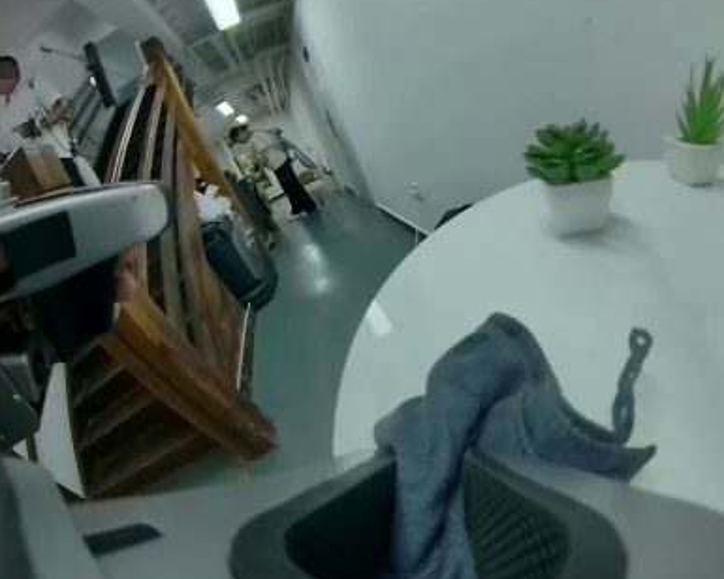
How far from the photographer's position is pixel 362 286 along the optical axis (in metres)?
1.78

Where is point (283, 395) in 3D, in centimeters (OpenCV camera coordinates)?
(-38.9, 49.5, 133.0)

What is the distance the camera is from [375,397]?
0.16 meters

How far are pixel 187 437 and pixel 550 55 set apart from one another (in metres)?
1.77

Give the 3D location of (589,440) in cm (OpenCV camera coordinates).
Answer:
(8.1, 5.7, 7.4)

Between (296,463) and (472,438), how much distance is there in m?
1.12

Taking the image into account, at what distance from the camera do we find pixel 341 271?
6.845ft

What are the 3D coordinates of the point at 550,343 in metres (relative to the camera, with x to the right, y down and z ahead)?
(0.101, 0.029, 0.130)

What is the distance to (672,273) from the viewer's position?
0.377 feet

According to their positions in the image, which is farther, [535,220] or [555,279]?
[535,220]

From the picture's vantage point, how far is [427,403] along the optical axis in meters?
0.10

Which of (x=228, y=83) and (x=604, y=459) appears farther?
(x=228, y=83)

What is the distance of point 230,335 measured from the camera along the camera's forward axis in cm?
163.3

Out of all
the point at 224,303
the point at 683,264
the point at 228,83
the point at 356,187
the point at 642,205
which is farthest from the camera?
the point at 228,83

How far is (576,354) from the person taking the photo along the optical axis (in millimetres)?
116

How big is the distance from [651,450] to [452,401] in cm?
8.4

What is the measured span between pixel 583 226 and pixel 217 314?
176.2cm

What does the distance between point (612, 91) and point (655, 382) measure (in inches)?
23.36

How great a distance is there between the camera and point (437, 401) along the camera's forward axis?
10.1 cm

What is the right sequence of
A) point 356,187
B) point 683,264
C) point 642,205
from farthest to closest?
point 356,187 → point 642,205 → point 683,264

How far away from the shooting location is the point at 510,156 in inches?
28.59

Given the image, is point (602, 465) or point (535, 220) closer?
point (602, 465)

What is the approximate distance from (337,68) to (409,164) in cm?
108.8
